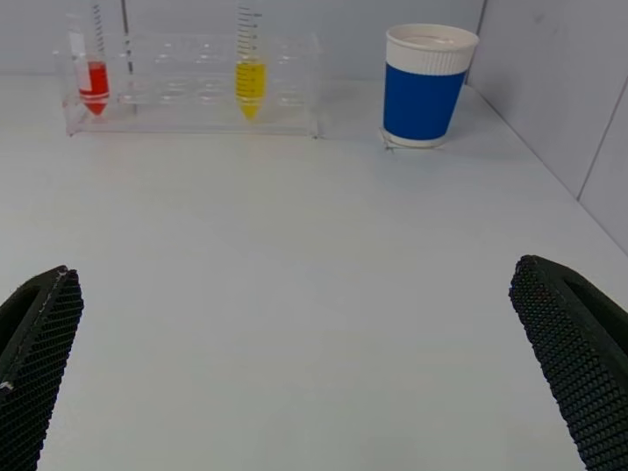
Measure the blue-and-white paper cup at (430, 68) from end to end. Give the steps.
Real span ~ 11.0 cm
Endpoints: (427, 147), (433, 24)
Apparent span = sqrt((433 - 427)**2 + (147 - 24)**2) = 123 px
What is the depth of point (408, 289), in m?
0.358
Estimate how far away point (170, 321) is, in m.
0.330
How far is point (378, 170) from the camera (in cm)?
48.8
